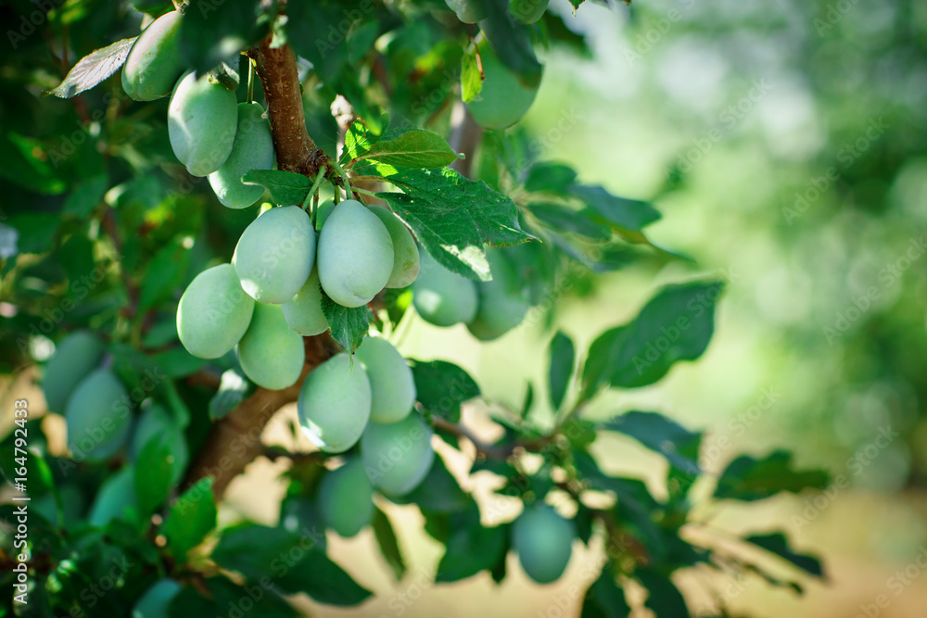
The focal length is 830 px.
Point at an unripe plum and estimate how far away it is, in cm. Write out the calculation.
Pixel: (354, 255)
Endpoints: (354, 200), (354, 306)
Span in the image = 306 - 200 = 106 px
Actual span: about 3.8 cm
Distance = focal length * actual span / span in the image = 830 * 3.8 / 106 = 29.8 cm
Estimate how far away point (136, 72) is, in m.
0.320
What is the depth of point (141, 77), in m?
0.320
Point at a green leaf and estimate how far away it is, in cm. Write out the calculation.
Pixel: (453, 217)
Endpoints: (377, 170), (518, 243)
Span in the image = sqrt((518 - 377)^2 + (243 - 170)^2) = 159 px
Actual span: about 6.2 cm
Distance = focal length * actual span / span in the image = 830 * 6.2 / 159 = 32.4 cm
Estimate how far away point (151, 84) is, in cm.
32.5
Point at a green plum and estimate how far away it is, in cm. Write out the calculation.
Pixel: (245, 158)
Endpoints: (230, 208), (260, 105)
Span in the image = sqrt((260 - 230)^2 + (208 - 105)^2) = 107 px
Actual span: about 4.3 cm
Distance = focal length * actual span / span in the image = 830 * 4.3 / 107 = 33.4 cm
